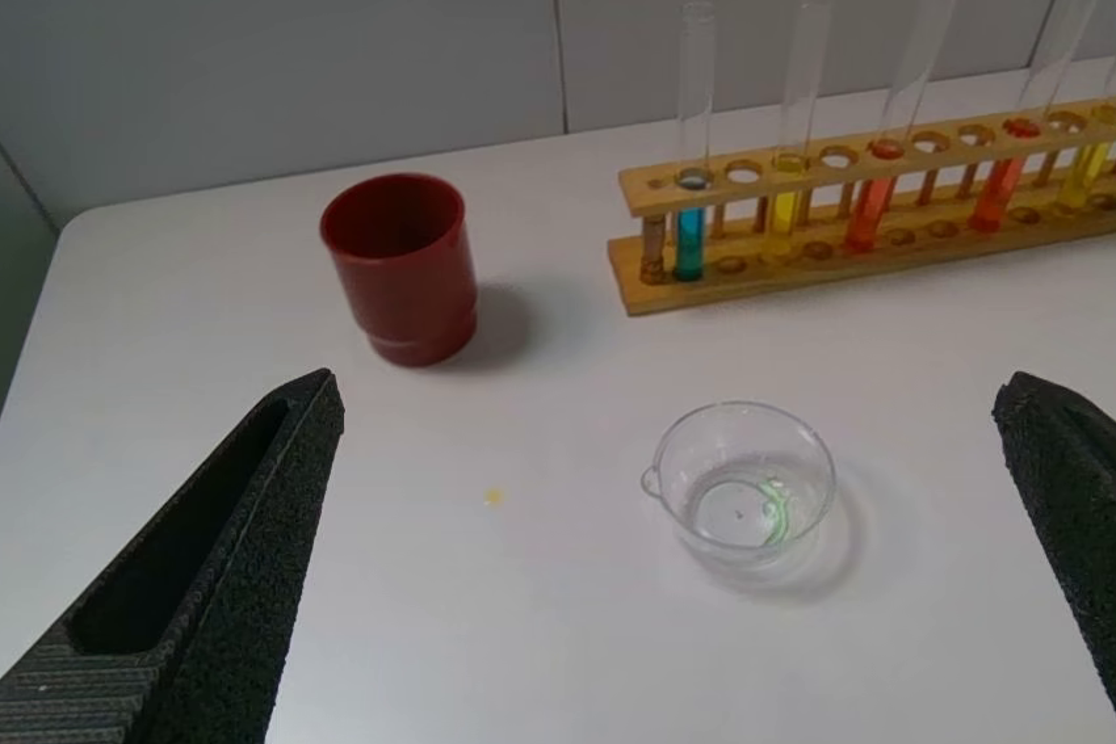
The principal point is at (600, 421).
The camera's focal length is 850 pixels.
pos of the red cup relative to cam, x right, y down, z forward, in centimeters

(-12.8, -11.9, 51.6)

